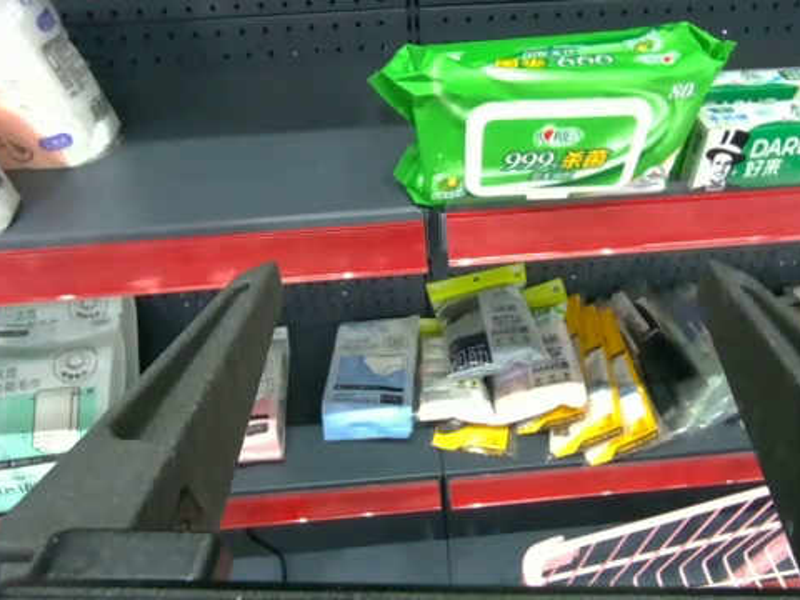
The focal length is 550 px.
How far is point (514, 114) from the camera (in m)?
0.32
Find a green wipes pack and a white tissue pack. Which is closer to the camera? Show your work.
Green wipes pack: pixel (552, 117), depth ≈ 31.9 cm
White tissue pack: pixel (7, 65), depth ≈ 39.1 cm
Depths: 31.9 < 39.1
Closer to the camera: green wipes pack
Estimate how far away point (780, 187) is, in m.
0.39
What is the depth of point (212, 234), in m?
0.38
